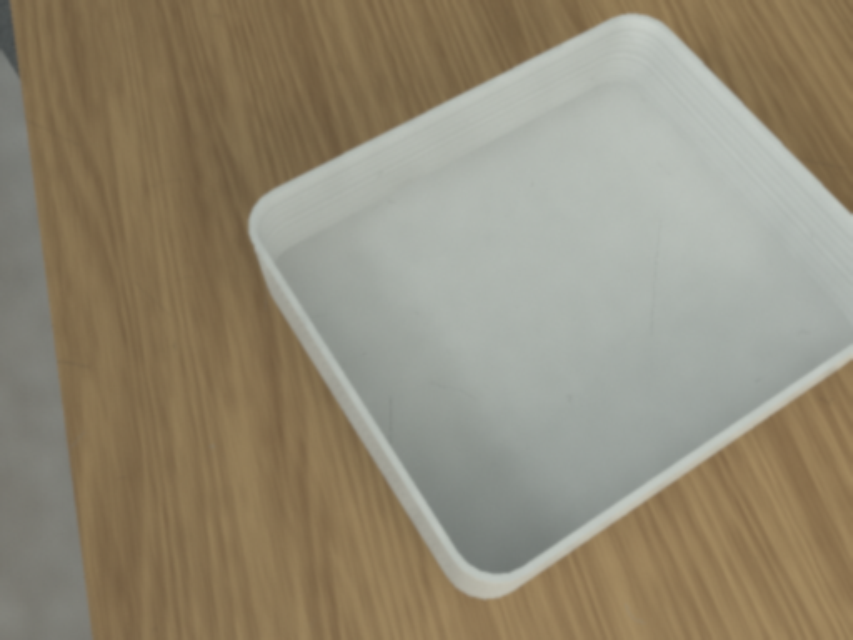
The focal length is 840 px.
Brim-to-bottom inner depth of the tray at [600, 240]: 32 mm
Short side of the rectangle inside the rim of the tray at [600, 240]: 129 mm
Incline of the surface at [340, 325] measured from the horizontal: 0 degrees
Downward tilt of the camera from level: 65 degrees
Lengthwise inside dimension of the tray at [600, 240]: 152 mm
